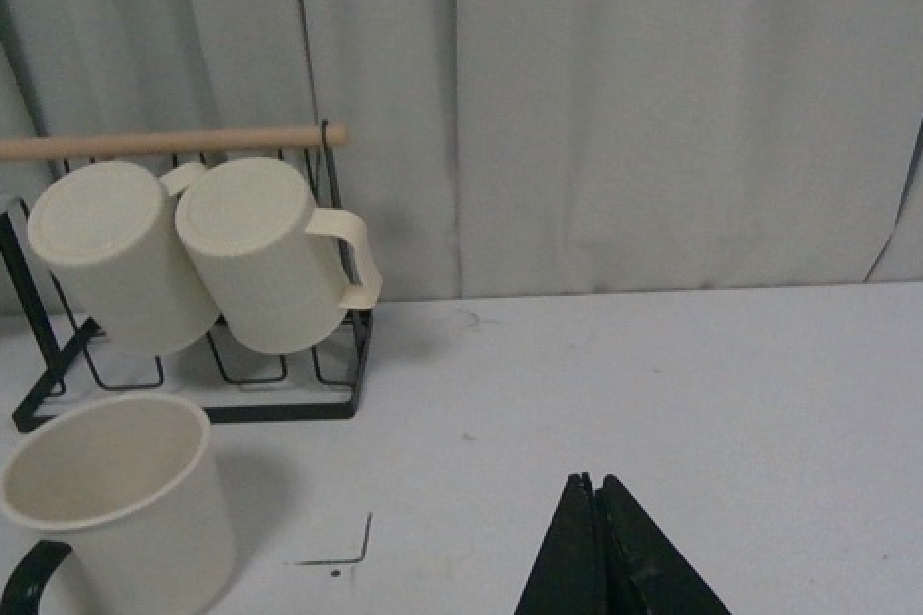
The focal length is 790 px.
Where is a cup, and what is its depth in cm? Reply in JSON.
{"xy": [114, 487], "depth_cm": 41.4}
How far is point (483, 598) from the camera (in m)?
0.40
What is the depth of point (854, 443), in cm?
49.2
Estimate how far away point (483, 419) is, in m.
0.52
